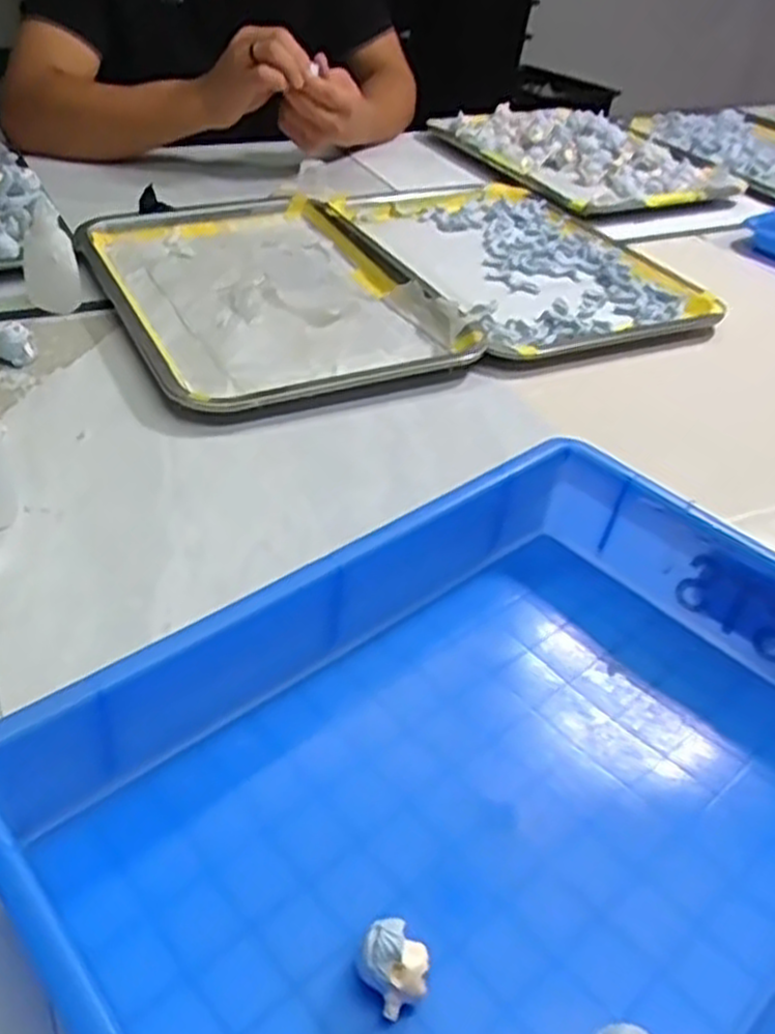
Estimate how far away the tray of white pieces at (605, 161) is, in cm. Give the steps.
Endpoints: (429, 123), (743, 189)
True size ≈ 40.4 cm
Size in pixels = sqrt((743 - 429)^2 + (189 - 123)^2) = 321 px
Focal length ≈ 820 px
Depth = focal length * true size / size in pixels = 820 * 40.4 / 321 = 103.2 cm
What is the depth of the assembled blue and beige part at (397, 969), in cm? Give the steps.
Endpoints: (371, 923), (419, 1002)
True size ≈ 3.3 cm
Size in pixels = sqrt((419 - 371)^2 + (1002 - 923)^2) = 92 px
Depth = focal length * true size / size in pixels = 820 * 3.3 / 92 = 29.4 cm
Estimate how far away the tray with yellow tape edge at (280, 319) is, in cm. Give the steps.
Endpoints: (76, 234), (485, 349)
True size ≈ 37.6 cm
Size in pixels = sqrt((485 - 76)^2 + (349 - 234)^2) = 425 px
Depth = focal length * true size / size in pixels = 820 * 37.6 / 425 = 72.5 cm
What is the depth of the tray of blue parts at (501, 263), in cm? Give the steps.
Endpoints: (325, 205), (725, 312)
True size ≈ 41.3 cm
Size in pixels = sqrt((725 - 325)^2 + (312 - 205)^2) = 414 px
Depth = focal length * true size / size in pixels = 820 * 41.3 / 414 = 81.8 cm
